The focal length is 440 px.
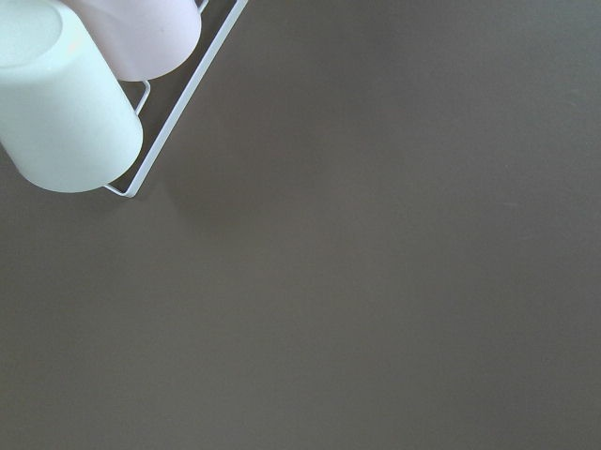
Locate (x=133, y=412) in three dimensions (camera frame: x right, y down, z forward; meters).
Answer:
(-0.129, 0.144, 0.338)

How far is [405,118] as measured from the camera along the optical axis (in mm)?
338

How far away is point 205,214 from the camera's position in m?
0.34

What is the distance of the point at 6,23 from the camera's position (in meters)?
0.19

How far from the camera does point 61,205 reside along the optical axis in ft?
1.14

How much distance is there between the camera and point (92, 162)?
22.7 cm

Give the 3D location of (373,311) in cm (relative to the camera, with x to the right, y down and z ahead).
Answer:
(5.5, 6.4, 33.4)

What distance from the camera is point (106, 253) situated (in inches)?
13.53

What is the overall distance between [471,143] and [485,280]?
0.10 metres

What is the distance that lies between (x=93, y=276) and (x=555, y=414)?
0.37m

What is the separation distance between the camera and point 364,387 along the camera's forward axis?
0.33 meters

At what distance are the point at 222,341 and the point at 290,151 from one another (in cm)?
15.7

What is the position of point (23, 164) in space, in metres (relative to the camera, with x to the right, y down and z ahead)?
(-0.142, -0.032, 0.223)

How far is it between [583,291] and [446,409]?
0.14m

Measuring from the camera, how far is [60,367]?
34.2cm

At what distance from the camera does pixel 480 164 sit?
13.18 inches

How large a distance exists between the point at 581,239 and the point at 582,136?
0.08m

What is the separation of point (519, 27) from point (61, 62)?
1.058 ft
